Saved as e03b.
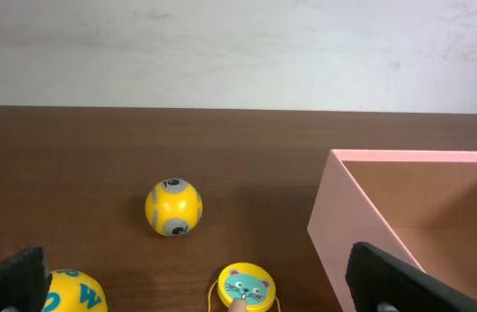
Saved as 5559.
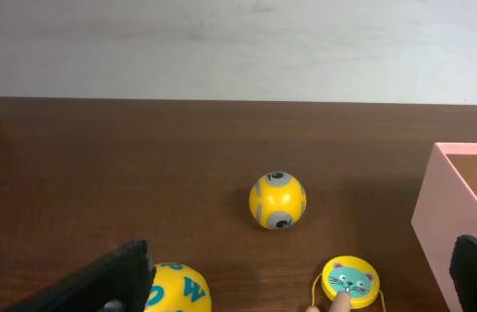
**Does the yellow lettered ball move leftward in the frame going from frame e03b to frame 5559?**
no

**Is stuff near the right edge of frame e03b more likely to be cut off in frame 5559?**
yes

